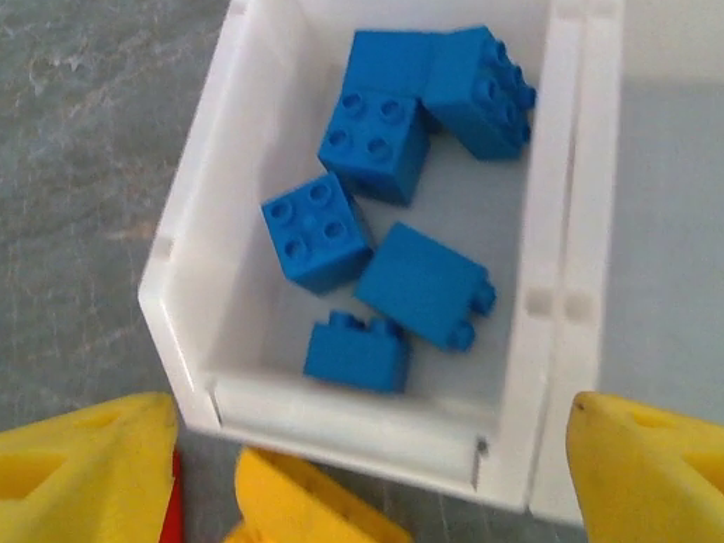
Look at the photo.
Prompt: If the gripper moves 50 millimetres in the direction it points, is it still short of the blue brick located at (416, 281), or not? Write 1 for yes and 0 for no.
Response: 1

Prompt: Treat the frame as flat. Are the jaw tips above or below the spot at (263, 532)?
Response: above

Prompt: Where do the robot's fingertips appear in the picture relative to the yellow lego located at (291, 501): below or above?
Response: above

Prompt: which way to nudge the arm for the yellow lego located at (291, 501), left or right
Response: left

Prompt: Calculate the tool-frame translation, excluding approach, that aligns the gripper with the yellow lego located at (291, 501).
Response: 27 millimetres left, 94 millimetres down

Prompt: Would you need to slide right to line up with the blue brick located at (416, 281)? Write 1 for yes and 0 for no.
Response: 1

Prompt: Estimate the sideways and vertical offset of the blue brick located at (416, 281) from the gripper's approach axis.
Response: 16 millimetres right, 34 millimetres down

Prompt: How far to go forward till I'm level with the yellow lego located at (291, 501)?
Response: 53 millimetres

